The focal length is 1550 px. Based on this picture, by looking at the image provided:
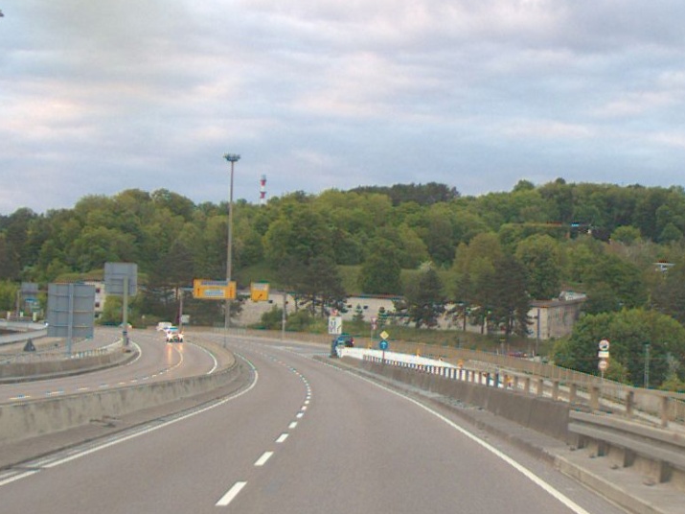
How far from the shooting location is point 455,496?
1745cm

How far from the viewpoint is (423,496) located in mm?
17452

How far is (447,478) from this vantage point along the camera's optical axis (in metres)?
20.0

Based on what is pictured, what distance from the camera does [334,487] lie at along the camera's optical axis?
61.4 ft

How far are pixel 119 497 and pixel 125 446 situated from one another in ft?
31.5

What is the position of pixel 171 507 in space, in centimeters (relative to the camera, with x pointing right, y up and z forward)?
(-177, -249, 1609)

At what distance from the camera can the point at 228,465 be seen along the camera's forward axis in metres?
21.9

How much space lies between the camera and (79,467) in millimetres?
21436

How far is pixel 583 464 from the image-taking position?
19770 mm

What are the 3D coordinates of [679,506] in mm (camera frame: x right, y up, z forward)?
(3172, -2233, 14301)

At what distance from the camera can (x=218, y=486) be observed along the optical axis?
18.5 meters

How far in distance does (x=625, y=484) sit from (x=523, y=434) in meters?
11.3

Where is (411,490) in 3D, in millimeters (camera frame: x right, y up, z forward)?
(811, -2619, 18071)

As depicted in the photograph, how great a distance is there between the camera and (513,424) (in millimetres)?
32035

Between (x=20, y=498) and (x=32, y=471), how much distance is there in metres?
3.86

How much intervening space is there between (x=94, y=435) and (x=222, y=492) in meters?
11.2

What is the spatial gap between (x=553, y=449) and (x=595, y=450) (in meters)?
0.87

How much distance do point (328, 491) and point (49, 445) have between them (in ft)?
27.4
